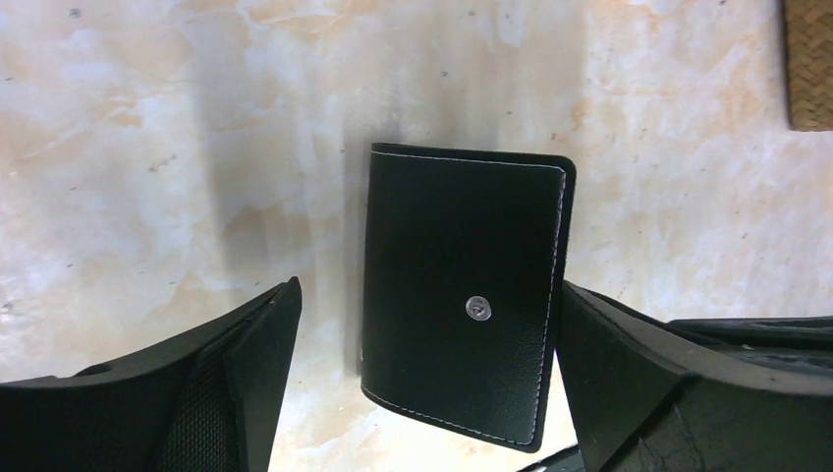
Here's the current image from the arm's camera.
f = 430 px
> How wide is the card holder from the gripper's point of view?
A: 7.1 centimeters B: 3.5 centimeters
A: 7.1 centimeters
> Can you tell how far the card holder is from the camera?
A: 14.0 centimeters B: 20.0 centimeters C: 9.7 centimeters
A: 14.0 centimeters
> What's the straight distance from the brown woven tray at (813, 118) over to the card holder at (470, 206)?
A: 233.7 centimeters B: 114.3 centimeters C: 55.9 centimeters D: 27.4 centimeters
D: 27.4 centimeters
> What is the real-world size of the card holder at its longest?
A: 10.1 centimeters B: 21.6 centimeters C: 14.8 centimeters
A: 10.1 centimeters
